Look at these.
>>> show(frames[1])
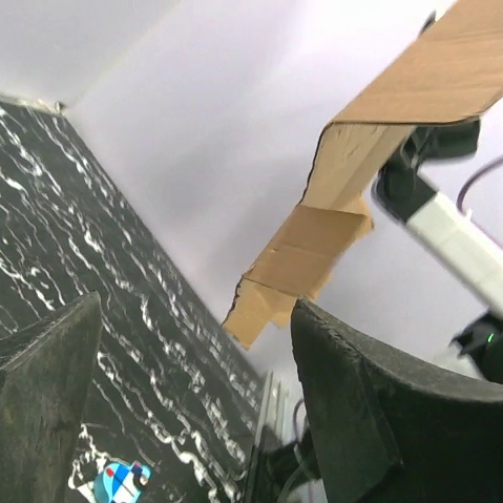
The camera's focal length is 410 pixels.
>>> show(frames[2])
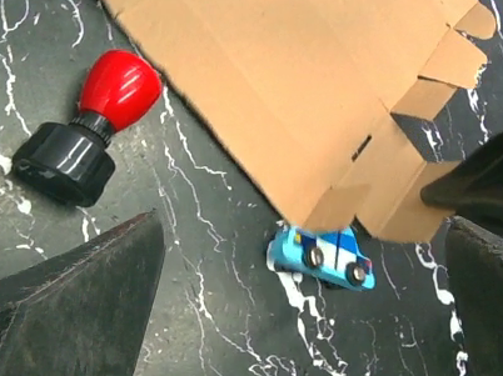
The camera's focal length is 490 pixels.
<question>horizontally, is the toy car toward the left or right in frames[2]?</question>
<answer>right</answer>
